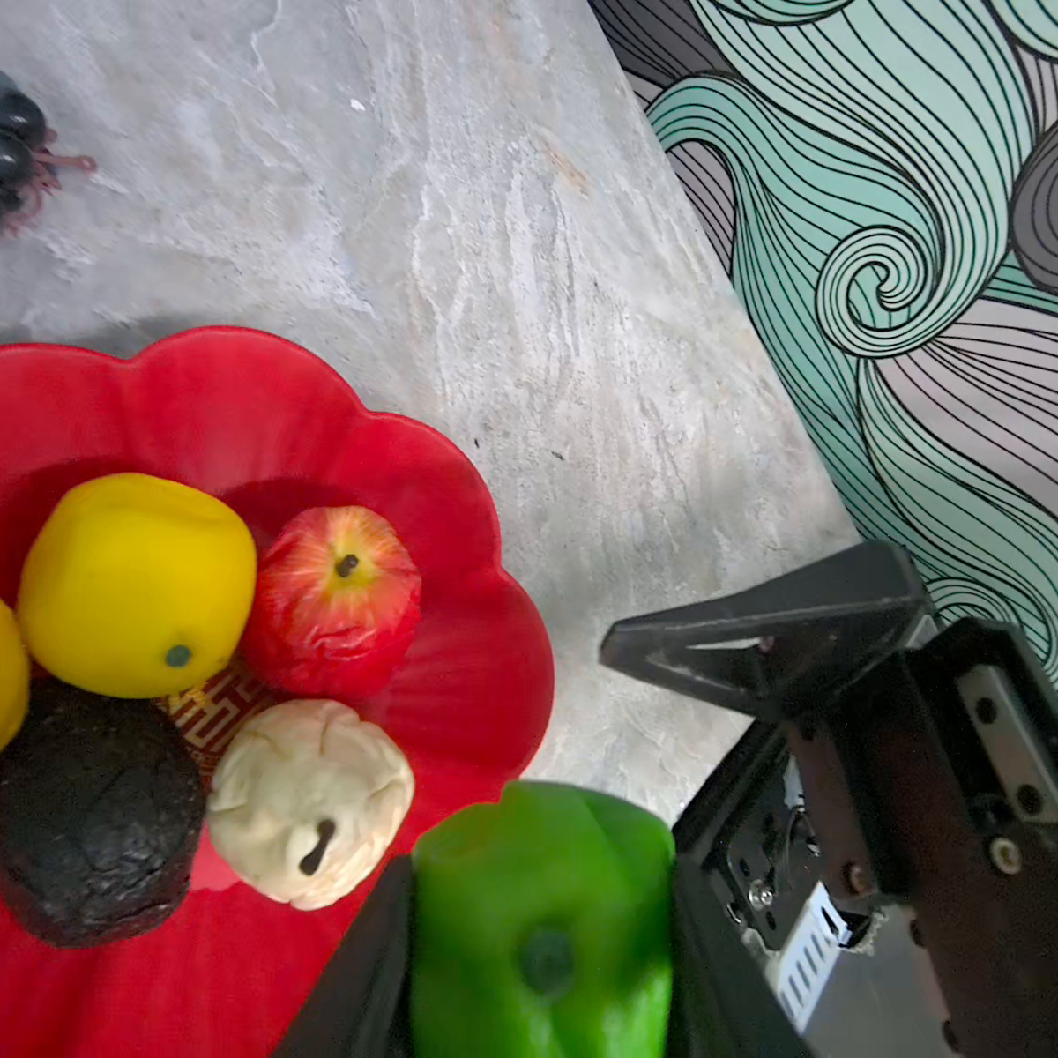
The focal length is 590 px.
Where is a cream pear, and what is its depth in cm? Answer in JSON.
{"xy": [308, 797], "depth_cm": 17.1}
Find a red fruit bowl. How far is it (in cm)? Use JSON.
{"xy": [211, 402], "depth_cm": 23.9}
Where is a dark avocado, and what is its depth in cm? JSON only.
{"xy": [93, 815], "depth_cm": 17.0}
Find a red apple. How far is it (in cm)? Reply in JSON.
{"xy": [333, 600], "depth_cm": 20.8}
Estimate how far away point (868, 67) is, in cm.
49.6
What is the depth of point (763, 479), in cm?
50.7
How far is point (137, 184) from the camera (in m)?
0.281
